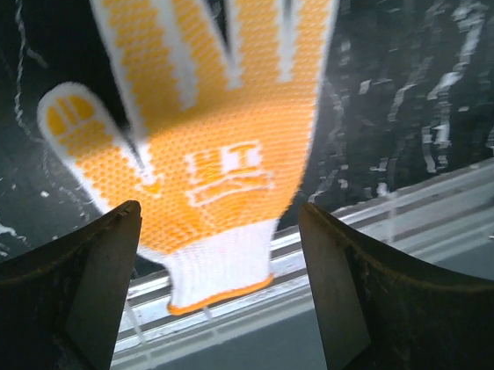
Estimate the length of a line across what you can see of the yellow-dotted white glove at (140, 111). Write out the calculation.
Physical span ≈ 14.4 cm
Edges: (47, 94), (310, 143)
Apparent span = √((310 − 47)² + (143 − 94)²) = 268 px
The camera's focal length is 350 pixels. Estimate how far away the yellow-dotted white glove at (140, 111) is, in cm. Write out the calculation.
Distance from the camera = focal length × physical span / apparent span = 350 × 14.4 / 268 = 18.8 cm
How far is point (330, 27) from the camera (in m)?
0.179
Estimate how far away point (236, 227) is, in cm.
21.8
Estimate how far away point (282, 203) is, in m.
0.221
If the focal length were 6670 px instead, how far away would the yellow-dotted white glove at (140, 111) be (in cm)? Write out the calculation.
Distance from the camera = focal length × physical span / apparent span = 6670 × 14.4 / 268 = 358.4 cm
